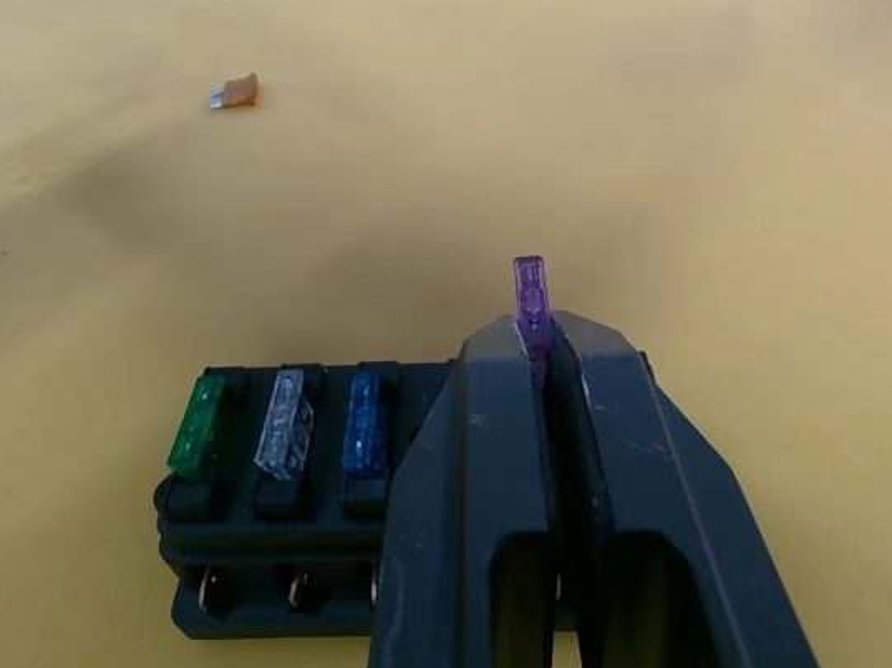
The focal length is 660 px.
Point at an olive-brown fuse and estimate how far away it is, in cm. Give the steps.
Pixel: (236, 90)
Edges: (209, 104), (257, 88)
Apparent size = √((257 − 209)² + (104 − 88)²) = 51 px
Physical size ≈ 2.0 cm
Distance from the camera = focal length × physical size ÷ apparent size = 660 × 2.0 ÷ 51 = 25.9 cm
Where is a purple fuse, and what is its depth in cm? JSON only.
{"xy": [529, 295], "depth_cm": 9.9}
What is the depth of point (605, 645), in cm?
6.4
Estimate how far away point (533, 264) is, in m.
0.108
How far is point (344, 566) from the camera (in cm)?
12.4
